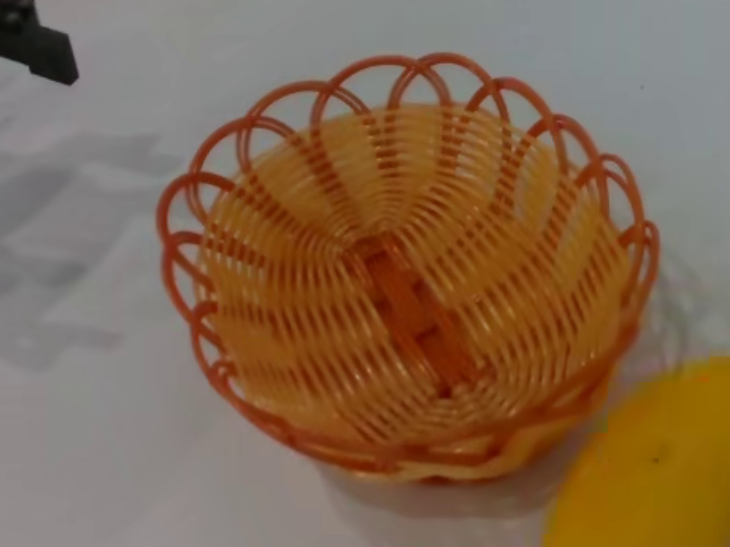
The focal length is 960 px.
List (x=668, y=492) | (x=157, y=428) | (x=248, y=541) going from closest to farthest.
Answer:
(x=668, y=492) < (x=248, y=541) < (x=157, y=428)

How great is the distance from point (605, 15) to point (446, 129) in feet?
0.441

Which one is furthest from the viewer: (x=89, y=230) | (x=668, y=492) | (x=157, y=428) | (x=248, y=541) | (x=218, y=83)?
(x=218, y=83)

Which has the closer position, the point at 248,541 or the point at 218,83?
the point at 248,541

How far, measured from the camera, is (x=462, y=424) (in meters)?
0.246

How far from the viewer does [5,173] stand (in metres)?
0.450

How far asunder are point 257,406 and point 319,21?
291 mm

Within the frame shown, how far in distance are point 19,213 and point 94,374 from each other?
12.6 cm

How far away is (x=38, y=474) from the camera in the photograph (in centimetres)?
29.4

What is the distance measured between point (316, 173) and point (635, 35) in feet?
0.499

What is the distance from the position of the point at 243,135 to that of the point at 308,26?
163 mm

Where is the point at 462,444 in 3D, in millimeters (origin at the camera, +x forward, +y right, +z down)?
(205, 21, 37)

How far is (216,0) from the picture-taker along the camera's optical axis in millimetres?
542

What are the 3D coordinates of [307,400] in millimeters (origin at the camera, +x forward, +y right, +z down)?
(264, -16, 35)

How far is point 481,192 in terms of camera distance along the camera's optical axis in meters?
0.306

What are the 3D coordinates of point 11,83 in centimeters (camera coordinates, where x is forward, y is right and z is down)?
(52.9, -18.9, -10.3)

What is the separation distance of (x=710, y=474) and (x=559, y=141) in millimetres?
106

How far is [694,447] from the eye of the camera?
21.4cm

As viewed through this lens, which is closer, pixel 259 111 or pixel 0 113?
pixel 259 111

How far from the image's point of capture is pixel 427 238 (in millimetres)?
309

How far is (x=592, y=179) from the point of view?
263mm

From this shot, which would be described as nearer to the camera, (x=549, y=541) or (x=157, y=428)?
(x=549, y=541)

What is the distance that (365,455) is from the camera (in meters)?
0.212
